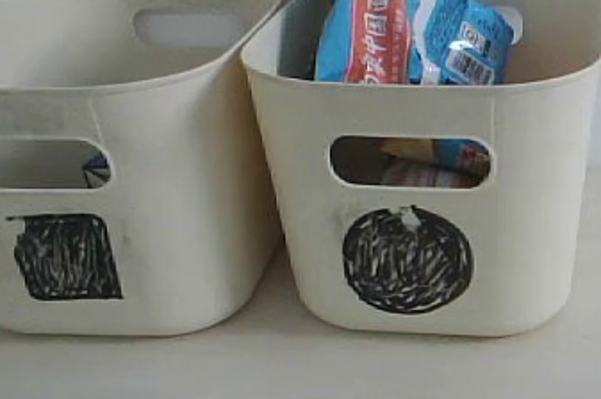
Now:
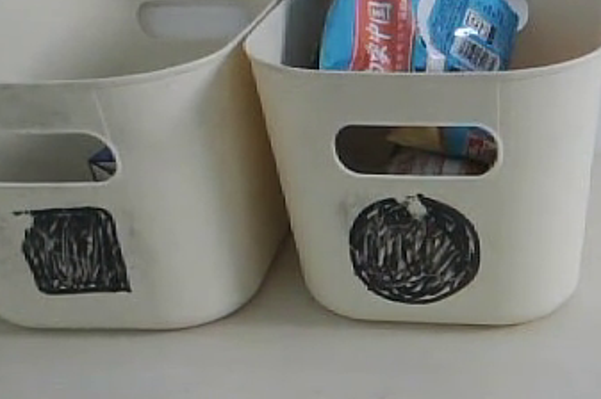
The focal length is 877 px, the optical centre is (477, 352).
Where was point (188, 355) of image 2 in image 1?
[178, 362]
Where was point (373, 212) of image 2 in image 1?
[366, 223]
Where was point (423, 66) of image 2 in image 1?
[418, 79]
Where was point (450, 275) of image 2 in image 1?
[442, 286]
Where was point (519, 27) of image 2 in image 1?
[514, 41]
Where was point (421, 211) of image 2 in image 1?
[415, 222]
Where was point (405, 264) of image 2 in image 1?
[398, 274]
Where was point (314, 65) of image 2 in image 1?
[310, 75]
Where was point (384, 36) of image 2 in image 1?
[379, 48]
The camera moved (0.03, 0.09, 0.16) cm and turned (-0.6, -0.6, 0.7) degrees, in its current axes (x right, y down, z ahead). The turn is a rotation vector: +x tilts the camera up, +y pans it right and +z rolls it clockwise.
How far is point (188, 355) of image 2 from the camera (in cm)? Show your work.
Match in image 1: (178, 362)
Lens distortion: small
Corrected for the turn = (178, 362) rotated by (0.6, 0.6, -0.7) degrees = (188, 356)
Disparity in y = 356 - 355 = 1 px, too small to triangulate
Depth by eye ≈ 46.6 cm
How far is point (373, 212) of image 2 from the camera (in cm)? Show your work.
Match in image 1: (366, 223)
Lens distortion: small
Corrected for the turn = (366, 223) rotated by (0.6, 0.6, -0.7) degrees = (374, 215)
Disparity in y = 215 - 212 = 3 px, too small to triangulate
Depth by eye ≈ 43.3 cm
